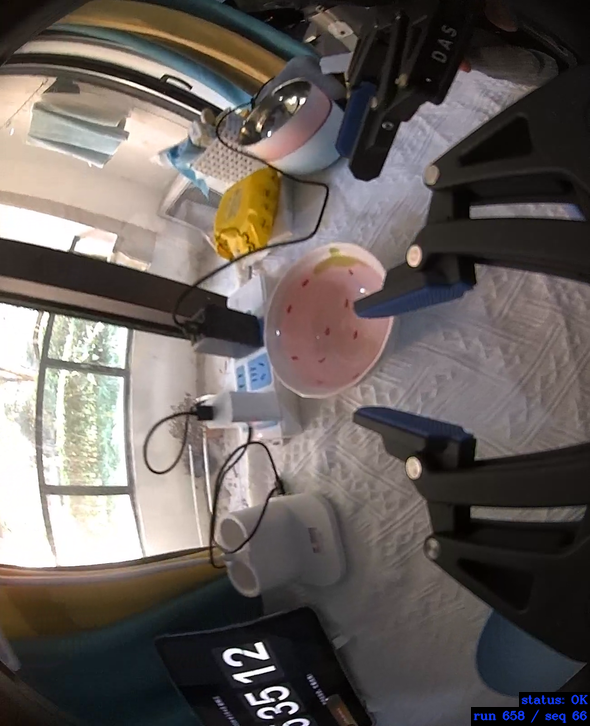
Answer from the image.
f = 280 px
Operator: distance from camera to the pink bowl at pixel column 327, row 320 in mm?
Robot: 255 mm
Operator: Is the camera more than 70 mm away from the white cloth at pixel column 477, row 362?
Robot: Yes
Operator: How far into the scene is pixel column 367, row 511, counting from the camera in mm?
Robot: 208 mm
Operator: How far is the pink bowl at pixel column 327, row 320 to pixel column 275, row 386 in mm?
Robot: 80 mm
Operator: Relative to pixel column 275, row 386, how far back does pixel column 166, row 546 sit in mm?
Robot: 973 mm
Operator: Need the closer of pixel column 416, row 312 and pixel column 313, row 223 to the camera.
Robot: Pixel column 416, row 312
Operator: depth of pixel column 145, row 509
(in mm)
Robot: 1284 mm
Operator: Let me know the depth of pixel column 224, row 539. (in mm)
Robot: 224 mm
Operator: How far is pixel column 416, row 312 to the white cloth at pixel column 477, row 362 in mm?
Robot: 63 mm
